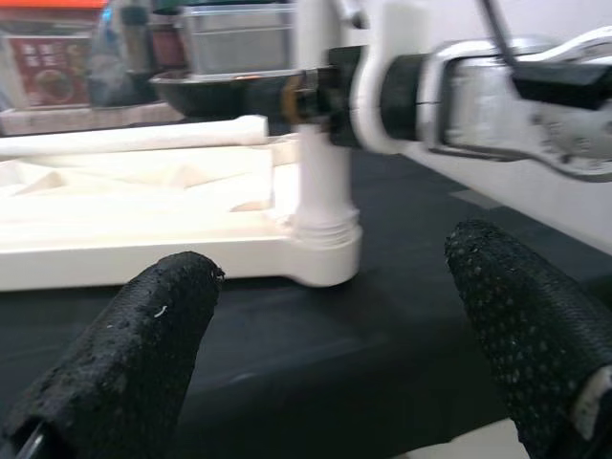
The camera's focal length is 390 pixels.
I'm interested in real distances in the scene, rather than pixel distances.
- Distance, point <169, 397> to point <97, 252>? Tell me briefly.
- From point <169, 397> to point <97, 252> it is 27.0 cm.
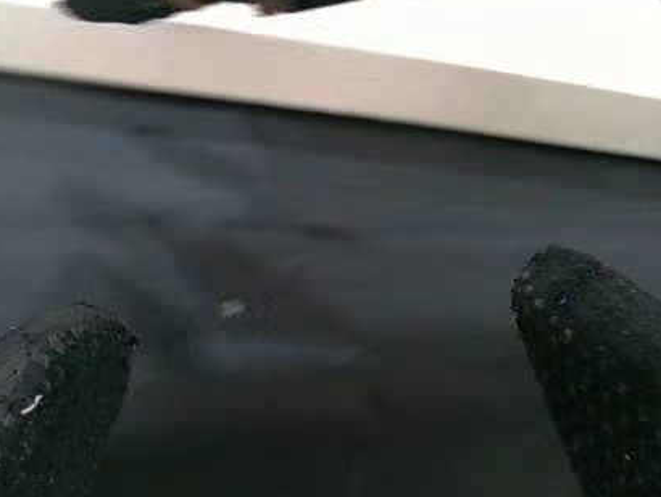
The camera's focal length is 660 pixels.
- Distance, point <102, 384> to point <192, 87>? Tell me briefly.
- From point <102, 384> to point <192, 87> it is 23.9 cm.
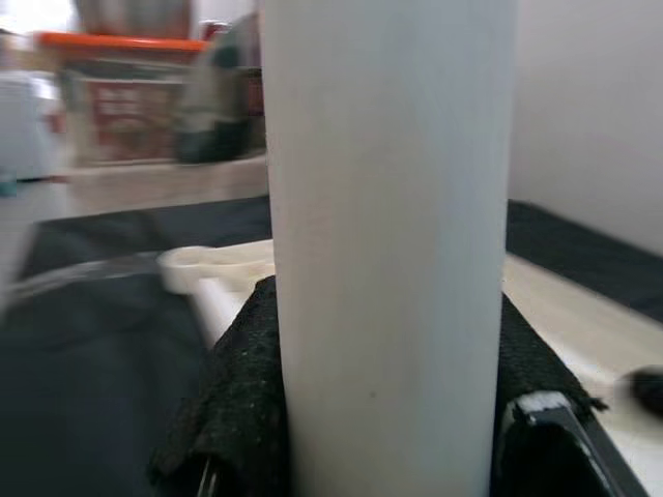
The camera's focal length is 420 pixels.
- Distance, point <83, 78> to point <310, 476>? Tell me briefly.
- From point <83, 78> to point <310, 476> it is 102.0 cm.
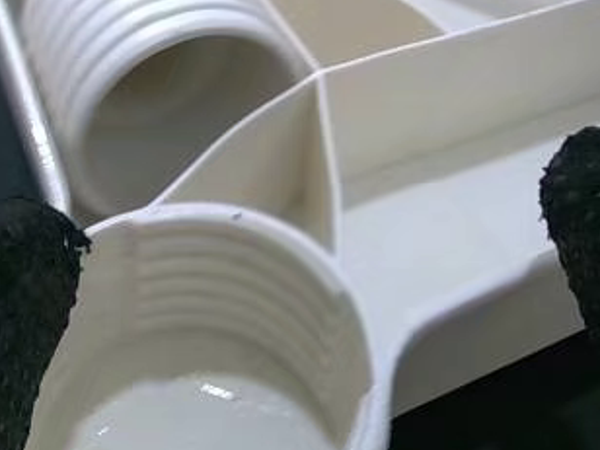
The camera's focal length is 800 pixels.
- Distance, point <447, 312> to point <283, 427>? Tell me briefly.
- From point <447, 312> to point <283, 427> it is 3.2 cm.
